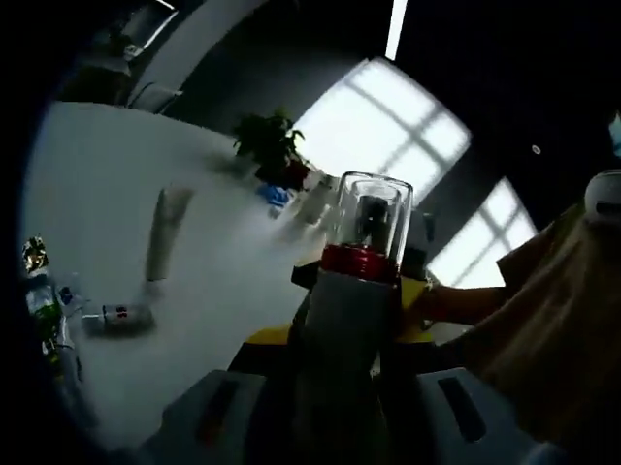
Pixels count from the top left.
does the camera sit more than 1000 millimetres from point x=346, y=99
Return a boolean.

True

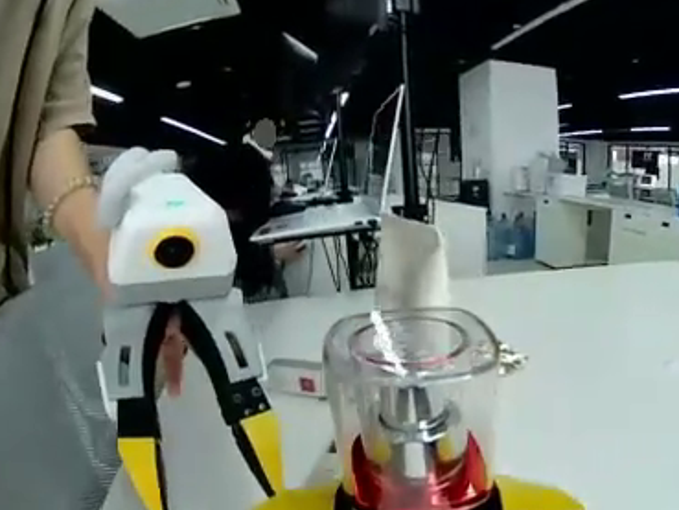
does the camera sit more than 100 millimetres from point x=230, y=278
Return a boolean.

True

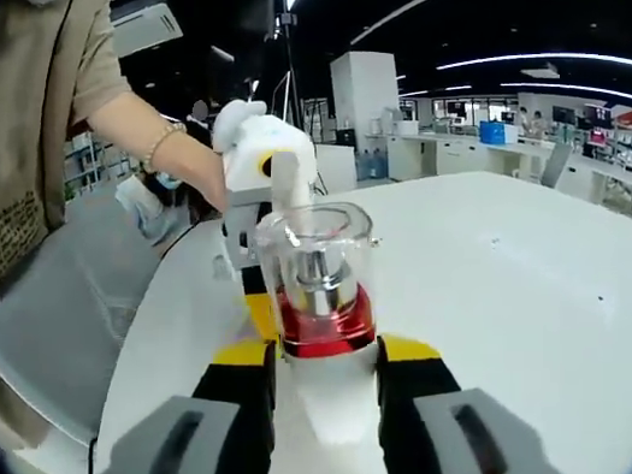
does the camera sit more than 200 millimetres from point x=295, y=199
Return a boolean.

False

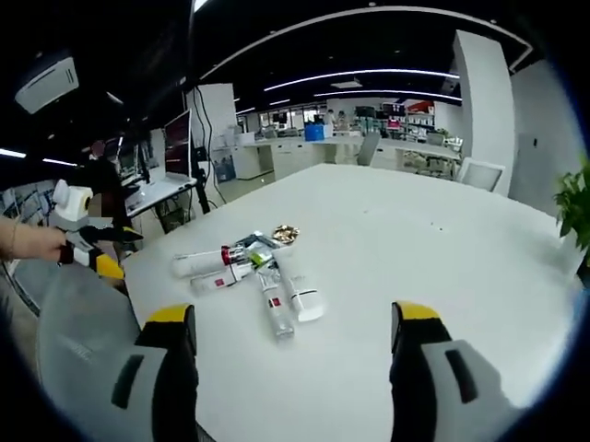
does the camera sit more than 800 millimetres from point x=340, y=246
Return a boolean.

False

